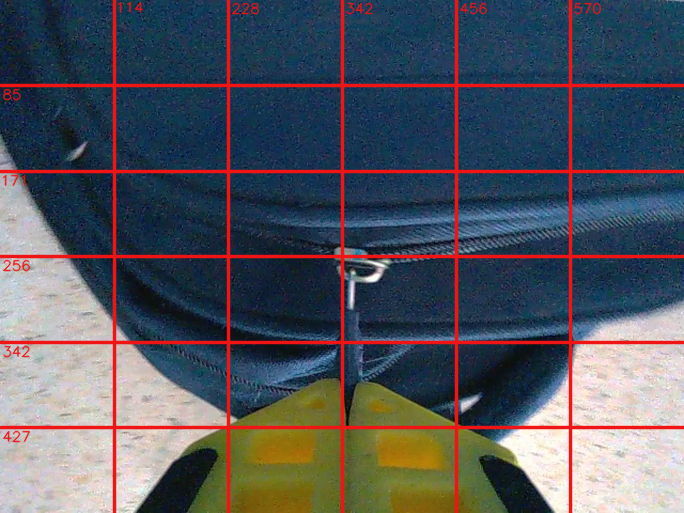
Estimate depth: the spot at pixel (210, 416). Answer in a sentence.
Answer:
The spot at pixel (210, 416) sits about 196 millimetres away.
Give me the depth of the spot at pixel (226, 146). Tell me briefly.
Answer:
Around 172 millimetres.
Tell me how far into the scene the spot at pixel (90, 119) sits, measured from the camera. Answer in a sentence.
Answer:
The spot at pixel (90, 119) sits about 170 millimetres away.
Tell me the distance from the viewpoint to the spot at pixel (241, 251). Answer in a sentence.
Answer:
Its depth is about 168 millimetres.
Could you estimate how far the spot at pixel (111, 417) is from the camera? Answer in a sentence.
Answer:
I'd estimate 187 millimetres.
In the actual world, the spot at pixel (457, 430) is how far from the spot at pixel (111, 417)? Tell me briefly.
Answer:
Around 177 millimetres, point to point.
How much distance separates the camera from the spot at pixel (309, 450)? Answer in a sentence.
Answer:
The spot at pixel (309, 450) sits about 71 millimetres away.
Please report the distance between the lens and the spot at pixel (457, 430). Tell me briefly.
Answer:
About 69 millimetres.
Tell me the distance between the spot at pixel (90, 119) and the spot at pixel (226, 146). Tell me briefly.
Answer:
Approximately 57 millimetres.
